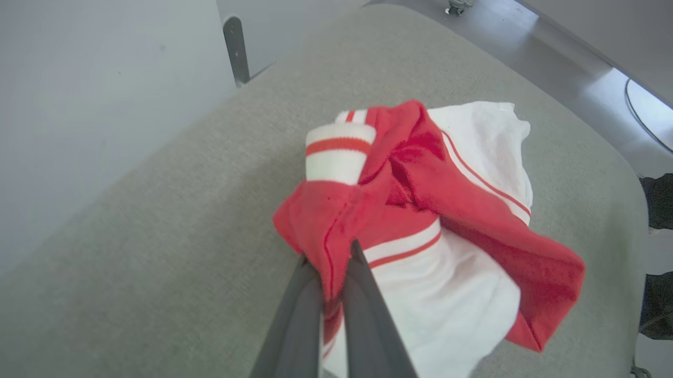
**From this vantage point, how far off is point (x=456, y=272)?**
about 17.5 cm

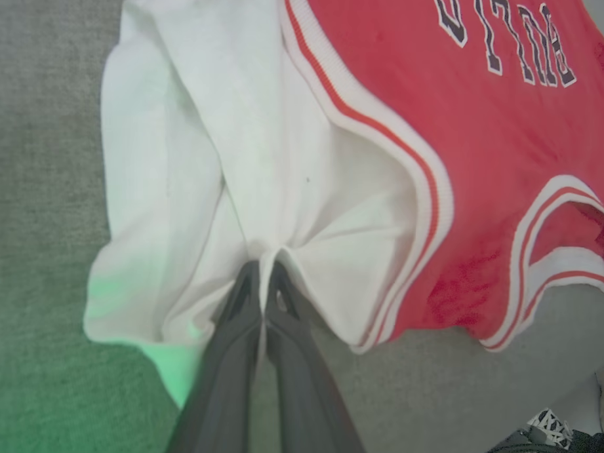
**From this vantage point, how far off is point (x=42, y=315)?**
about 8.2 cm

